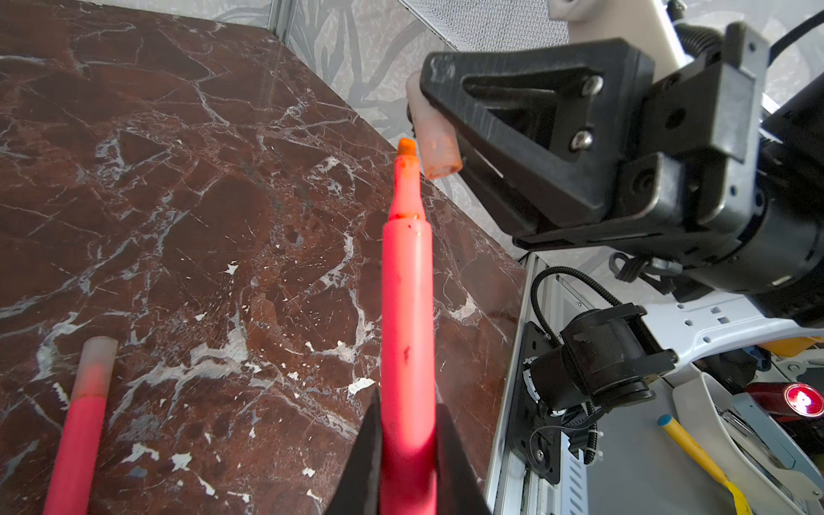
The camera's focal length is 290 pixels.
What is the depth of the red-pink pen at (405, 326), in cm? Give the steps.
Actual size ≈ 1.3 cm
Edge pixels: (382, 326), (433, 326)
Size in pixels = 433 − 382 = 51 px
Depth = focal length × actual size ÷ size in pixels = 290 × 1.3 ÷ 51 = 7.4 cm
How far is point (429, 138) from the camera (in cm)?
11.2
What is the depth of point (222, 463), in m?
0.193
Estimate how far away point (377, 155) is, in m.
0.530
